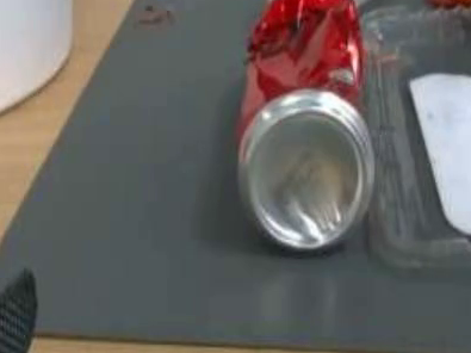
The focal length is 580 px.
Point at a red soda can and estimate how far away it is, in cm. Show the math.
Position in the image: (307, 116)
Edge pixels: (241, 113), (360, 113)
Size in the image = 360 - 241 = 119 px
True size ≈ 4.9 cm
Depth = focal length · true size / size in the image = 580 · 4.9 / 119 = 23.9 cm
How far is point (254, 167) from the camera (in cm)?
23.4
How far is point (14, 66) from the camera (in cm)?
35.5
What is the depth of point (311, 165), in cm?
23.3
